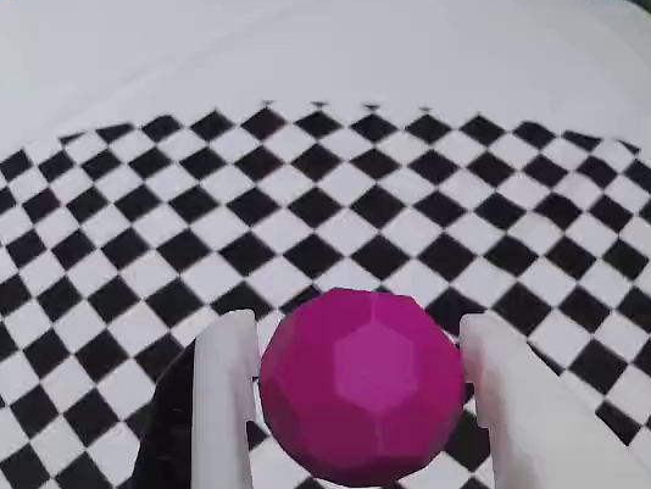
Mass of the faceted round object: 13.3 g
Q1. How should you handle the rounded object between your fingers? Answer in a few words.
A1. Grip it gently around its middle.

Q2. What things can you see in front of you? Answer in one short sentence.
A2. I can see a faceted magenta ball, a black-and-white checkered surface, a plain white area behind it and my gripper's white fingers.

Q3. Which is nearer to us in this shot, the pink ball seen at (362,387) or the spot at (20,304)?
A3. pink ball seen at (362,387)

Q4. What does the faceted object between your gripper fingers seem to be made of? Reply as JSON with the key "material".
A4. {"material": "plastic"}

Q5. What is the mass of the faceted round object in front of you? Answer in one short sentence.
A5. Its mass is 13.3 g.

